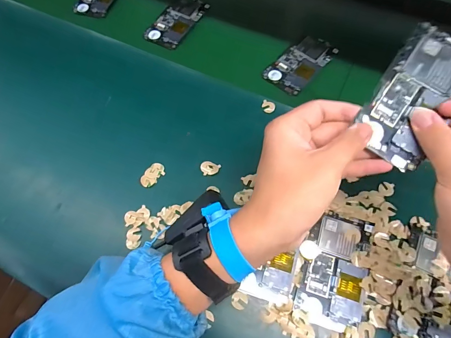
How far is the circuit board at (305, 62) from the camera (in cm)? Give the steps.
Opposite edges: (324, 40), (278, 87)
True size ≈ 10.4 cm
Apparent size = √((324 - 278)² + (87 - 40)²) = 66 px
Focal length ≈ 310 px
Depth = focal length · true size / apparent size = 310 · 10.4 / 66 = 48.8 cm
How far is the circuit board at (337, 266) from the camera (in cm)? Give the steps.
Opposite edges: (336, 213), (323, 327)
True size ≈ 12.7 cm
Apparent size = √((336 - 323)² + (327 - 213)²) = 115 px
Depth = focal length · true size / apparent size = 310 · 12.7 / 115 = 34.2 cm
